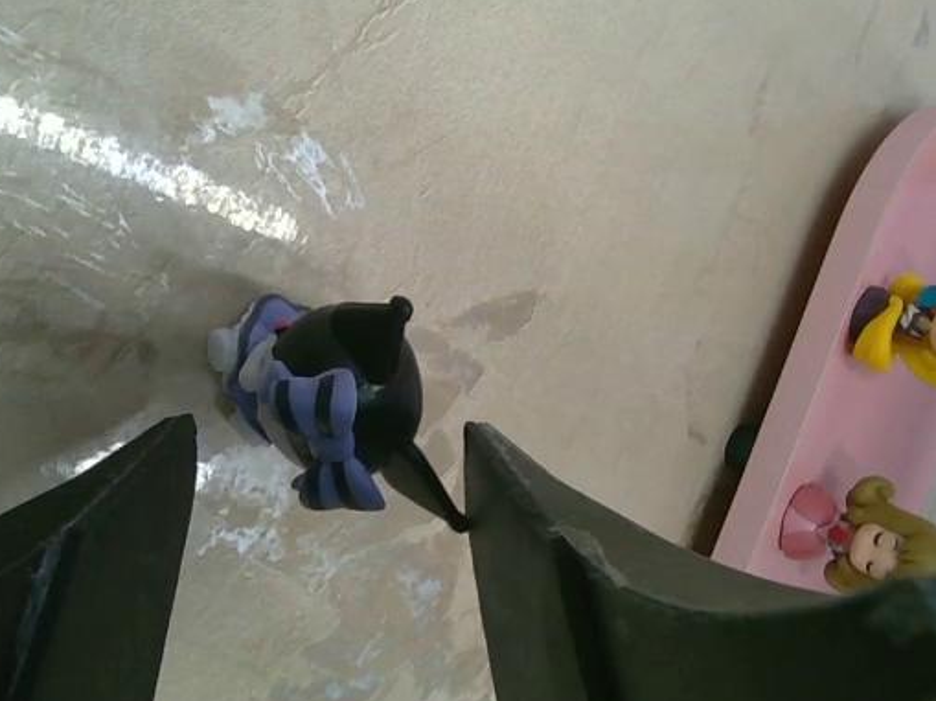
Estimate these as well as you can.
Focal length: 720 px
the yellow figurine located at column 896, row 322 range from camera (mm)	275
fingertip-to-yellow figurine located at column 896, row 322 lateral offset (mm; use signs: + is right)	+215
